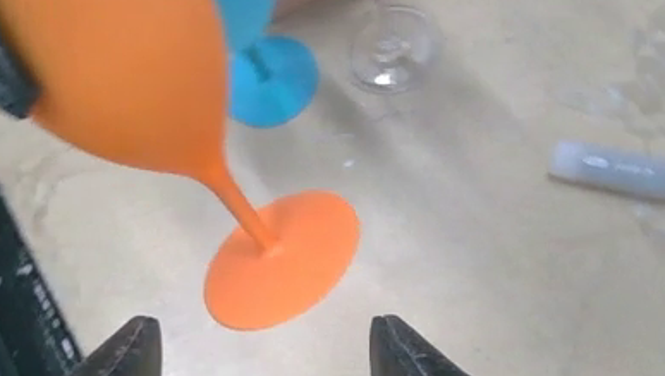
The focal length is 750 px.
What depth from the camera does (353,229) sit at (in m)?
0.300

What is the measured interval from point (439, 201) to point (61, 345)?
28.3 cm

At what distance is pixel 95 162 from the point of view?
568 millimetres

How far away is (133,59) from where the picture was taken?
21.9cm

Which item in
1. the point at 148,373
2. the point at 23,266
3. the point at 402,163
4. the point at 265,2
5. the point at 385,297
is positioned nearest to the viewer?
the point at 148,373

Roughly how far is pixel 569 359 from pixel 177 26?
1.049 ft

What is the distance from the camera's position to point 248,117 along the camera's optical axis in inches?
21.55

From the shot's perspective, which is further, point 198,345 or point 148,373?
point 198,345

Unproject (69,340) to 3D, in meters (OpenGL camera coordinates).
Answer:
(-0.189, -0.109, -0.515)

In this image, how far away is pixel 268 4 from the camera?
1.467 ft

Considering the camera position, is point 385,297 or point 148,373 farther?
point 385,297

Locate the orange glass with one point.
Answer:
(122, 16)

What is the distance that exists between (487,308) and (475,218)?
58 mm

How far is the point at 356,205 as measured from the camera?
506mm

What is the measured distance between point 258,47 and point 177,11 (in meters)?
0.338

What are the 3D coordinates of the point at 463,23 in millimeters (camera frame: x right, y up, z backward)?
(89, 114, -539)

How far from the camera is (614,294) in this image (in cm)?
44.9

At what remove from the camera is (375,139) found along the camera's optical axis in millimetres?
521
